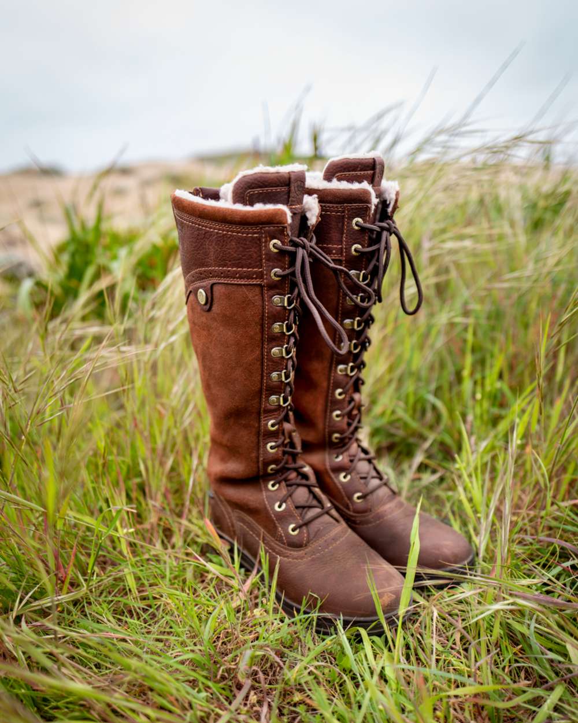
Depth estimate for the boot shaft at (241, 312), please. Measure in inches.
26.5 in
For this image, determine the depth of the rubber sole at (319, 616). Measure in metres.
0.689 m
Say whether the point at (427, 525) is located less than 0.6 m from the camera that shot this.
no
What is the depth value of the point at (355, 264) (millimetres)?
725 mm
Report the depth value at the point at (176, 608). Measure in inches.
26.1 in
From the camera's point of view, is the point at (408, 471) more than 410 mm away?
yes
